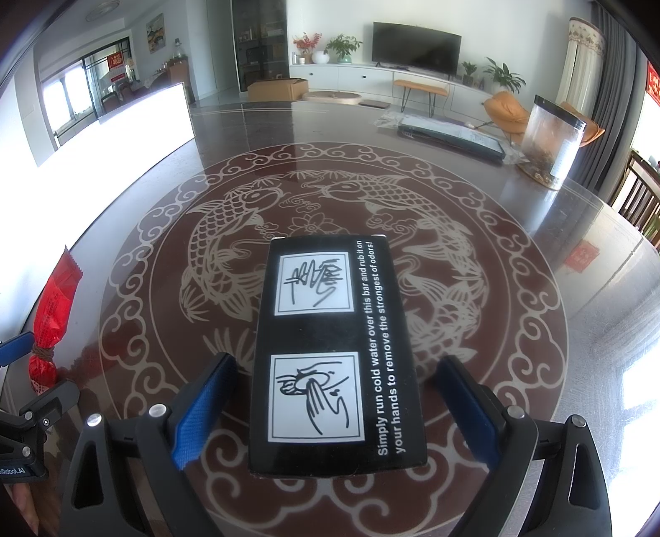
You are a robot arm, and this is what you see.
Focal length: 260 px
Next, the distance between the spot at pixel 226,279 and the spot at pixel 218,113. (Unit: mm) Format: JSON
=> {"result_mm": 470}
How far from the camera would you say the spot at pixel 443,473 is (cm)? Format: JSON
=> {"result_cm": 8.0}
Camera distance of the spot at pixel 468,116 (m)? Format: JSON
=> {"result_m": 1.965}
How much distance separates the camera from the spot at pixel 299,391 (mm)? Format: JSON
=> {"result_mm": 78}
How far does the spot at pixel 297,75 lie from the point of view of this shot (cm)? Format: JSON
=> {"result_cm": 236.4}
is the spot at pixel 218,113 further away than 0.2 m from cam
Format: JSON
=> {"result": true}
